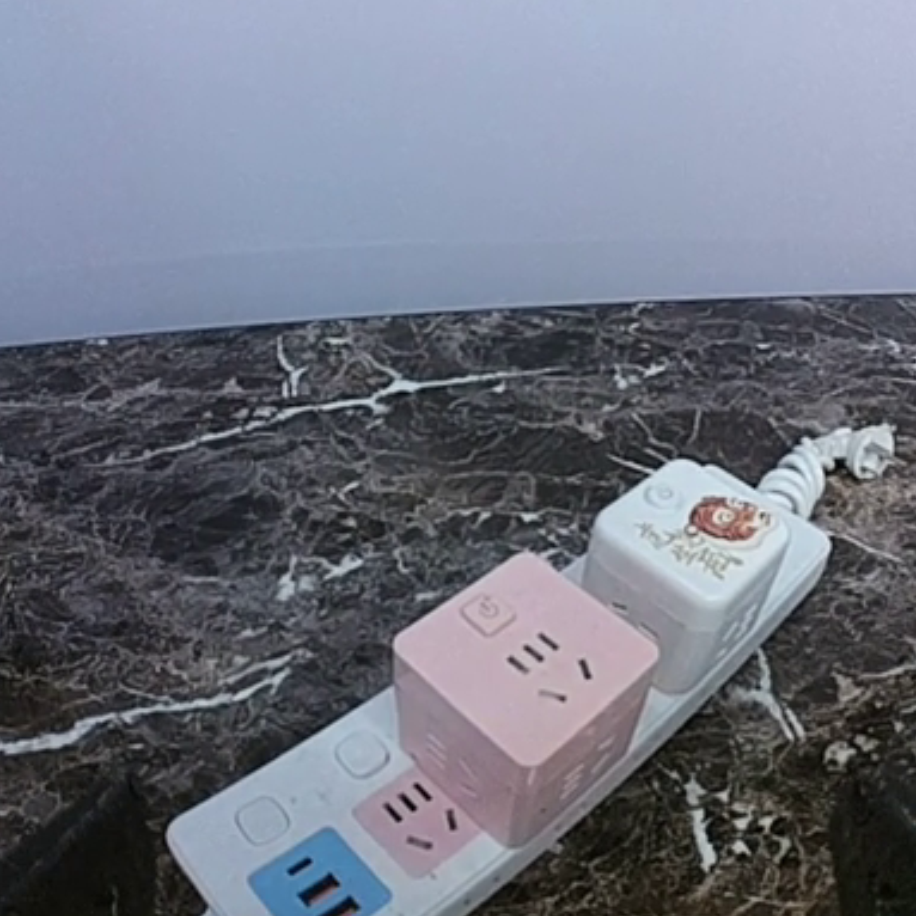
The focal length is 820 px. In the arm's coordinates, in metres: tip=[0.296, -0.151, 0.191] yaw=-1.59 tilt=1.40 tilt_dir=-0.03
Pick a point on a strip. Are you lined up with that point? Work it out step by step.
Strip: at (314, 864)
Going straight down, the gripper lands: below the image
Gap right in the image ~ -0.047 m
Gap up in the image ~ 0.060 m
Image right, in the arm's axes = (cos(yaw), sin(yaw)) = (cos(-1.59), sin(-1.59)) = (-0.019, -1.000)
Image up, in the arm's axes = (-sin(yaw), cos(yaw)) = (1.000, -0.019)
Move = gap right * image right + gap up * image up = -0.047 * (-0.019, -1.000) + 0.060 * (1.000, -0.019) = (0.061, 0.046) m
Goal = tip + move = (0.296, -0.151) + (0.061, 0.046) = (0.357, -0.105) m
Length of the move = sqrt(0.061**2 + 0.046**2) = 0.076 m
Lined up (within 0.02 m)? 0.076 >= 0.02, so no
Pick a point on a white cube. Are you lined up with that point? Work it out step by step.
White cube: at (697, 565)
Going straight down, the gripper lands: below the image
Gap right in the image ~ 0.073 m
Gap up in the image ~ 0.140 m
Image right, in the arm's axes = (cos(yaw), sin(yaw)) = (cos(-1.59), sin(-1.59)) = (-0.019, -1.000)
Image up, in the arm's axes = (-sin(yaw), cos(yaw)) = (1.000, -0.019)
Move = gap right * image right + gap up * image up = 0.073 * (-0.019, -1.000) + 0.140 * (1.000, -0.019) = (0.139, -0.076) m
Goal = tip + move = (0.296, -0.151) + (0.139, -0.076) = (0.435, -0.227) m
Length of the move = sqrt(0.139**2 + (-0.076)**2) = 0.158 m
Lined up (within 0.02 m)? 0.158 >= 0.02, so no
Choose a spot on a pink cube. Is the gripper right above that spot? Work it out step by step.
Pink cube: at (524, 697)
Going straight down, the gripper lands: below the image
Gap right in the image ~ 0.013 m
Gap up in the image ~ 0.089 m
Image right, in the arm's axes = (cos(yaw), sin(yaw)) = (cos(-1.59), sin(-1.59)) = (-0.019, -1.000)
Image up, in the arm's axes = (-sin(yaw), cos(yaw)) = (1.000, -0.019)
Move = gap right * image right + gap up * image up = 0.013 * (-0.019, -1.000) + 0.089 * (1.000, -0.019) = (0.089, -0.015) m
Goal = tip + move = (0.296, -0.151) + (0.089, -0.015) = (0.385, -0.166) m
Length of the move = sqrt(0.089**2 + (-0.015)**2) = 0.090 m
Lined up (within 0.02 m)? 0.090 >= 0.02, so no
